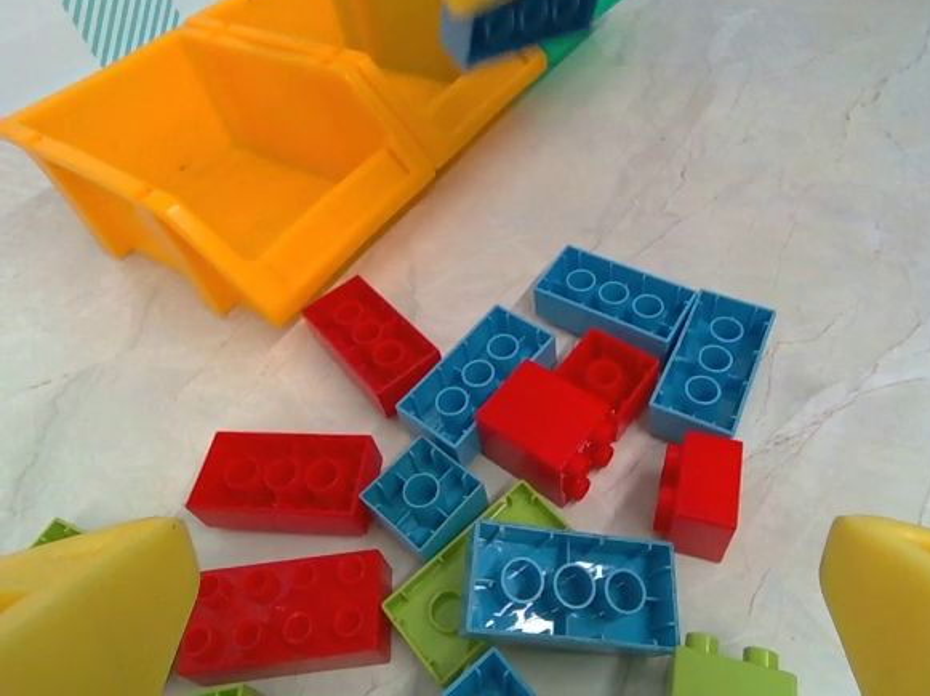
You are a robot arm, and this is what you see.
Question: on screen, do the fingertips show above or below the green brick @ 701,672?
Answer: Above.

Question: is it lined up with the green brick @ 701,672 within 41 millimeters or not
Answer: Nope.

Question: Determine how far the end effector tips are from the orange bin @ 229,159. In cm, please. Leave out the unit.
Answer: 38.1

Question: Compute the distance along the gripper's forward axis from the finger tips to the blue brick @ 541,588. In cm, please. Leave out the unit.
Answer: 6.1

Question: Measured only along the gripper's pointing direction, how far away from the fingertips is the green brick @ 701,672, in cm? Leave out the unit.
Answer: 4.0

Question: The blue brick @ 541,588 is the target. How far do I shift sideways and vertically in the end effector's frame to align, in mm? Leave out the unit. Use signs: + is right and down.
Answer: (11, 79)

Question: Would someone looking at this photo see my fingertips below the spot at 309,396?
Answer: Yep.

